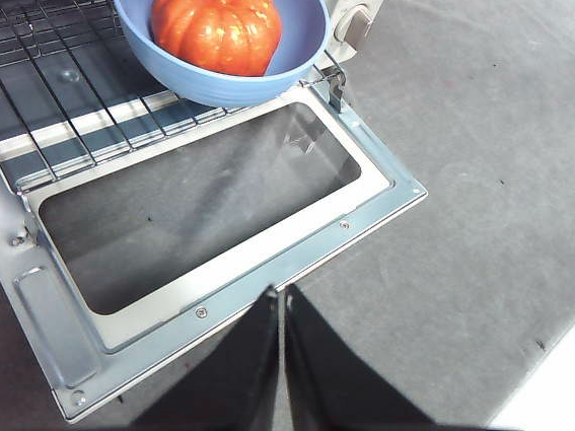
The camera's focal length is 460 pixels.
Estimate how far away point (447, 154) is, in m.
0.46
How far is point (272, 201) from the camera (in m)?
0.38
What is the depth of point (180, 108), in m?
0.37
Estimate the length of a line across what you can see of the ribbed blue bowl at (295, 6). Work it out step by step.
Actual span: about 13.7 cm
Edge pixels: (122, 25), (330, 25)
Span in the image = 330 - 122 = 208 px
